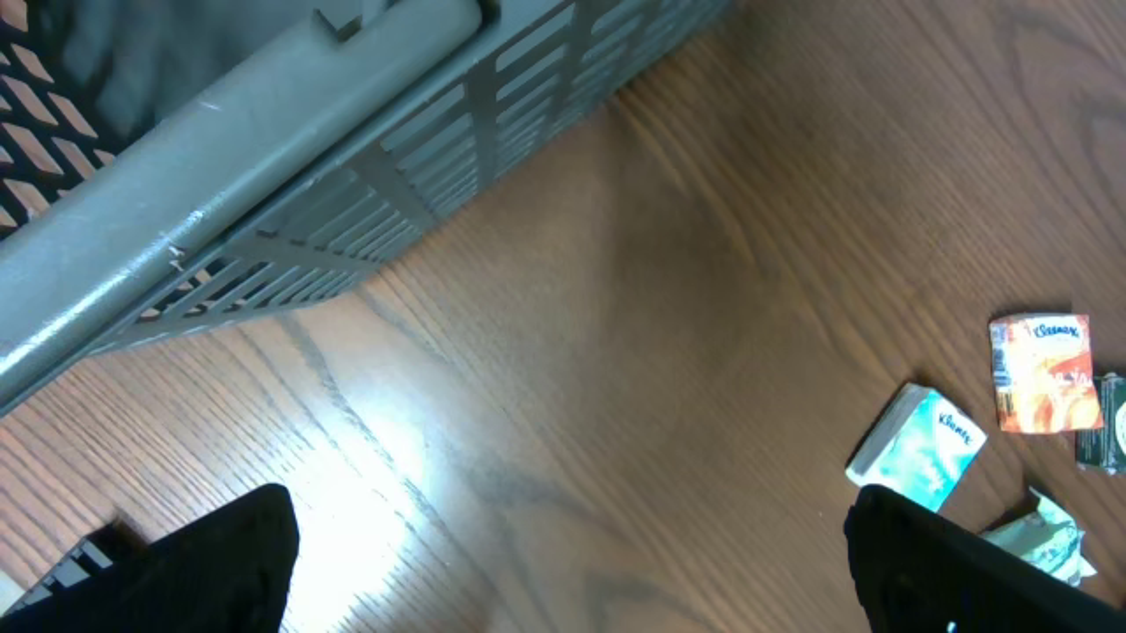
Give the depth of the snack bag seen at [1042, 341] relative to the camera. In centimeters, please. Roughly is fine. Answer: The snack bag seen at [1042, 341] sits about 35 centimeters away.
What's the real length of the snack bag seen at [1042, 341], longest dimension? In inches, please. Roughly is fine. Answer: 3 inches.
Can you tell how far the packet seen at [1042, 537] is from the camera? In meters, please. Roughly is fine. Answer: Looks like 0.36 meters.
